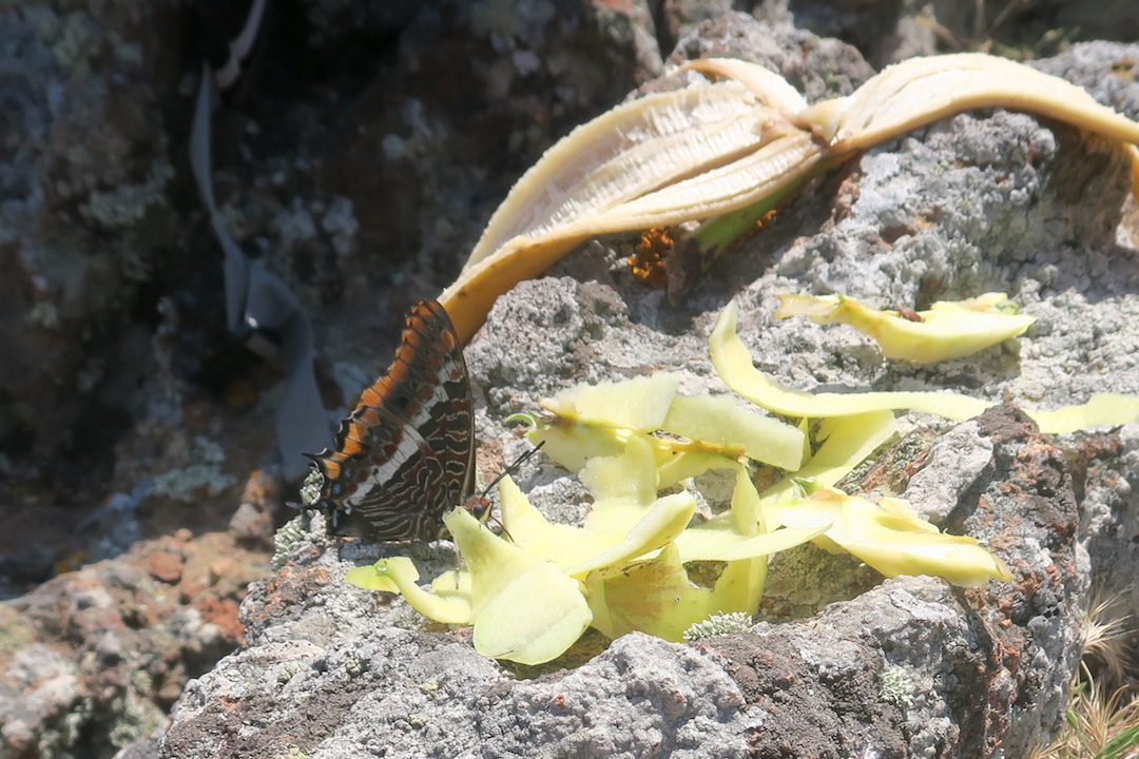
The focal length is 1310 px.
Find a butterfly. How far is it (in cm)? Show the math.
Pixel: (404, 442)
Edges: (370, 540), (450, 318)
Size in the image = √((450 − 370)² + (540 − 318)²) = 236 px
Physical size ≈ 4.9 cm
Distance from the camera = focal length × physical size / size in the image = 1310 × 4.9 / 236 = 27.2 cm
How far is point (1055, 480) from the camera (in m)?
0.258
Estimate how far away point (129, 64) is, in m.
0.413
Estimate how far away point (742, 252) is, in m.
0.336
